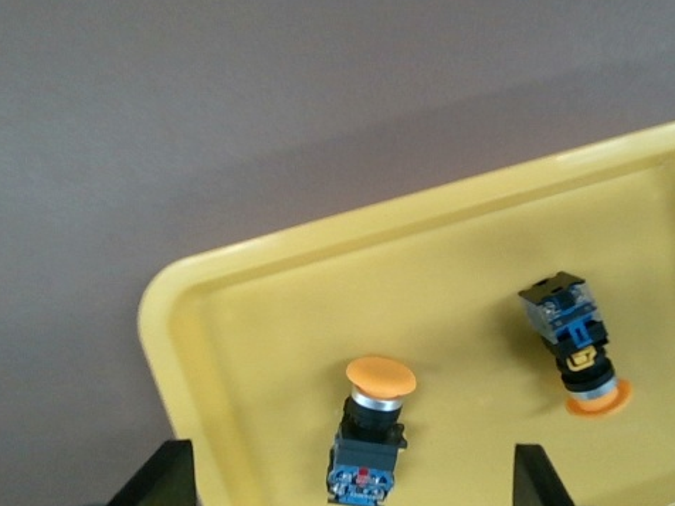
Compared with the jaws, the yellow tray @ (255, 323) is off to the left.
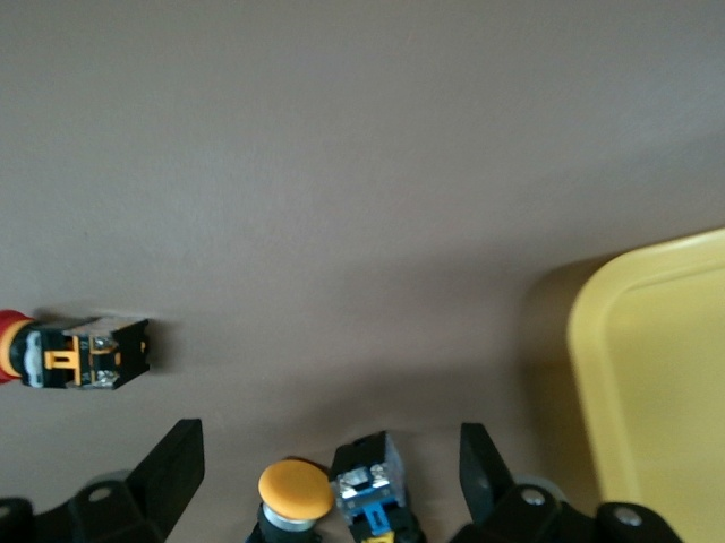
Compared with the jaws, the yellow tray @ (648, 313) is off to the right.
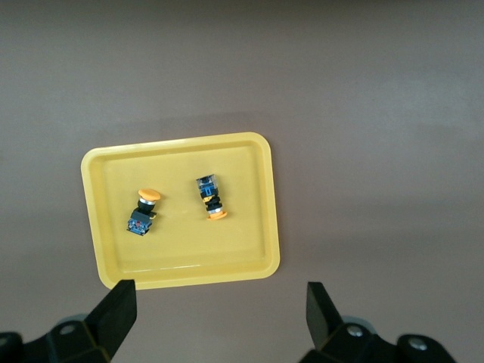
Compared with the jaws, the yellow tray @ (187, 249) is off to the left.
